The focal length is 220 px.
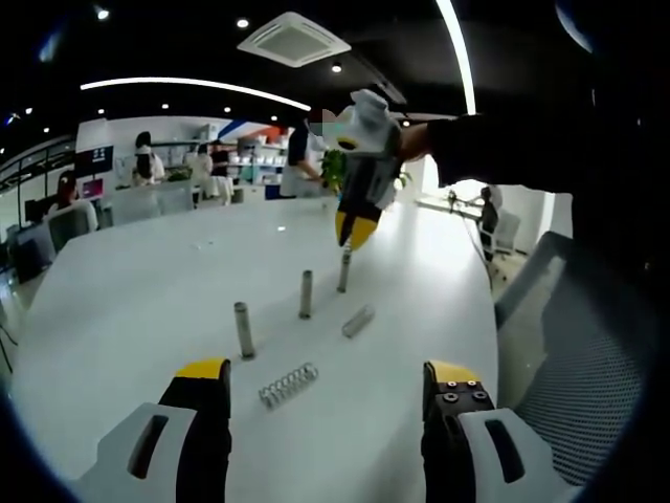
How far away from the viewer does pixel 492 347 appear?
210 mm

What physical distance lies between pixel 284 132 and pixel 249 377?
582.2cm

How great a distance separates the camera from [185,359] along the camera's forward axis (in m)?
0.163

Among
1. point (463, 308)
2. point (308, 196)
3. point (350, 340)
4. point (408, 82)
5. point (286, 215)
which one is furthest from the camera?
point (408, 82)

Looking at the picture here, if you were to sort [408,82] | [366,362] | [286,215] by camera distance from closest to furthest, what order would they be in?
[366,362]
[286,215]
[408,82]

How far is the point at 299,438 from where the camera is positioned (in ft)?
0.382

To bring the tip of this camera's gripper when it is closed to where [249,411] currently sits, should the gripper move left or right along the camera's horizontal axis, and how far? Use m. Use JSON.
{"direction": "left", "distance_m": 0.066}

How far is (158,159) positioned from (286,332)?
2.579 m

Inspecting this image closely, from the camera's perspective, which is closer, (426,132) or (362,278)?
(426,132)

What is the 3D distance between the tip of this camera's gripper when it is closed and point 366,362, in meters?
0.095

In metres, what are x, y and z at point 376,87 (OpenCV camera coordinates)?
(0.816, -3.198, 3.161)

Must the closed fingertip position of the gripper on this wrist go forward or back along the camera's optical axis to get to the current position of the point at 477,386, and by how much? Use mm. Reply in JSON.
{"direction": "back", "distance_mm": 45}

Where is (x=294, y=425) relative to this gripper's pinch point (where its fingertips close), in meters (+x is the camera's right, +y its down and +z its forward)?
(-0.031, 0.061, 0.011)

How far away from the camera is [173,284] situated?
0.287m

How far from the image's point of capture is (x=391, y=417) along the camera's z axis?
0.450 feet

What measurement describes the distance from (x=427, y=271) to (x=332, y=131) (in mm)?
329

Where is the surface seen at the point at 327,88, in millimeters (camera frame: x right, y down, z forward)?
(-100, -3304, 3364)

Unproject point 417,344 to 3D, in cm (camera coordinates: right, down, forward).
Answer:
(9.5, 9.4, 22.4)

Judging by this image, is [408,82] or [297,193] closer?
[297,193]

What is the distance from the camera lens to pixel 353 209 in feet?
0.967

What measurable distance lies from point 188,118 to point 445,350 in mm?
5347

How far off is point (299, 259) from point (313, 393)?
303mm

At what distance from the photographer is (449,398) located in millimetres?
67

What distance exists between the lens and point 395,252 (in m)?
0.537

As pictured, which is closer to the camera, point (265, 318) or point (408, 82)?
point (265, 318)

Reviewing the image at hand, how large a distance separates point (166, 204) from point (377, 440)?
120.5 cm

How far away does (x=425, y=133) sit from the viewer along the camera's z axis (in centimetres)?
25.5
